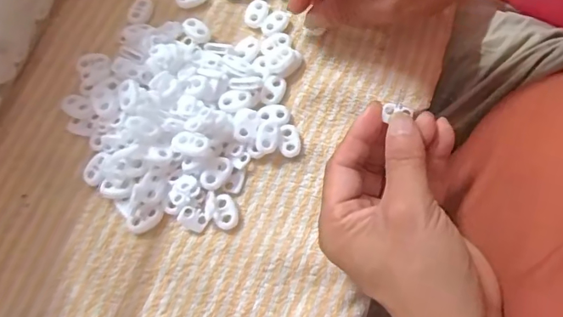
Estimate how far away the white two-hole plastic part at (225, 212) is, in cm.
30.3
